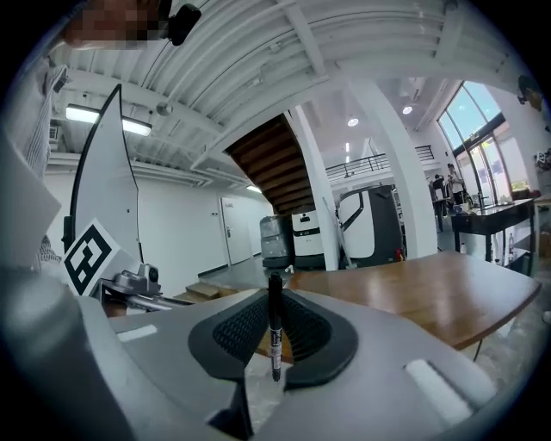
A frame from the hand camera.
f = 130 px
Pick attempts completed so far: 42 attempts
<question>Which of these two is further from the camera: the thin black marker seen at column 274, row 320, the point at column 200, row 232? Answer in JSON.</question>
<answer>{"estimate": "point at column 200, row 232"}</answer>
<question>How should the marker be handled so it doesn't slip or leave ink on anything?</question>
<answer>Grip it firmly but gently around the barrel, and keep the cap on until it's needed.</answer>
<question>Which of the point at column 230, row 108 and the point at column 245, row 243 is the camera farther from? Answer in JSON.</question>
<answer>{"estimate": "point at column 245, row 243"}</answer>
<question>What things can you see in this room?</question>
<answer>I can see a marker in the gripper, a wooden table, a staircase, white pillars, a door, a railing, a dark table and large windows.</answer>
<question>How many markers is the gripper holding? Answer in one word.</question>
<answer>One</answer>
<question>Tell me the distance from the viewpoint to the point at column 328, row 249. (Unit: metres) Answer in JSON.</question>
<answer>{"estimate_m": 1.29}</answer>
<question>how far between the point at column 328, row 249 and the point at column 245, row 243
(Unit: metres) Answer in JSON.</question>
<answer>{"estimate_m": 3.03}</answer>
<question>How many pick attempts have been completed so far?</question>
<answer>So far, 42 pick attempts have been completed.</answer>
